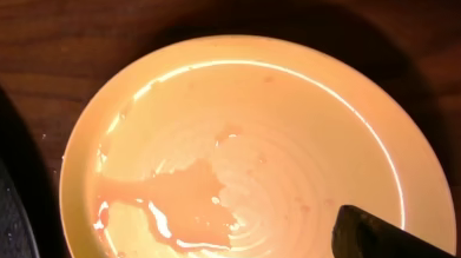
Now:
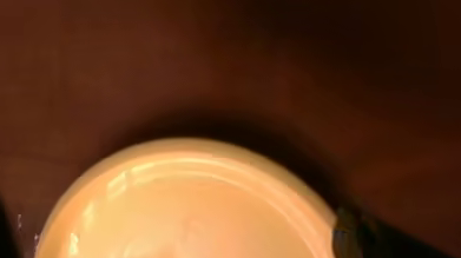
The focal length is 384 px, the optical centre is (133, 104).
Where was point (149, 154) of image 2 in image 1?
[176, 54]
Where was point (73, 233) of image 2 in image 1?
[100, 151]
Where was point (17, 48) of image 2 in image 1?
out of view
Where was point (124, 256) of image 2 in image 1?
[157, 170]
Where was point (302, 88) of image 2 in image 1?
out of view
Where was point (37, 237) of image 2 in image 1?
[62, 157]
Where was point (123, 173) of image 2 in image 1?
[148, 79]
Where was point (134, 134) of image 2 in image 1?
[160, 34]
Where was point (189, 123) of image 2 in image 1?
[224, 13]
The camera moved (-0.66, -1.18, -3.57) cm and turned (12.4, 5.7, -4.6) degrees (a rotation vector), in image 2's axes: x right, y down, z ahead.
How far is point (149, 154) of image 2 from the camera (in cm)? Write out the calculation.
Same point in image 1: (176, 54)
Lens distortion: small
Without the rotation = (176, 54) rotated by (-12.4, -5.7, 4.6) degrees = (138, 140)
Parallax in y = 140 - 154 = -14 px
Pixels from centre = 140 - 104 = 36 px
Depth = (focal length * move down - pixels from centre * move ahead) / parallax = (384 * (-1.18) - 36 * (-3.57)) / (-14) = (-453.12 - (-128.52)) / (-14) = -324.6 / (-14) = 23.2 cm
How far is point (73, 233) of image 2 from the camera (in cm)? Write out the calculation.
Same point in image 1: (100, 151)
Lens distortion: small
Without the rotation = (100, 151) rotated by (-12.4, -5.7, 4.6) degrees = (51, 236)
Parallax in x = 51 - 73 = -22 px
Pixels from centre = 51 - 133 = -82 px
Depth = (focal length * move right - pixels from centre * move ahead) / parallax = (384 * (-0.66) - (-82) * (-3.57)) / (-22) = (-253.44 - 292.74) / (-22) = -546.18 / (-22) = 24.8 cm
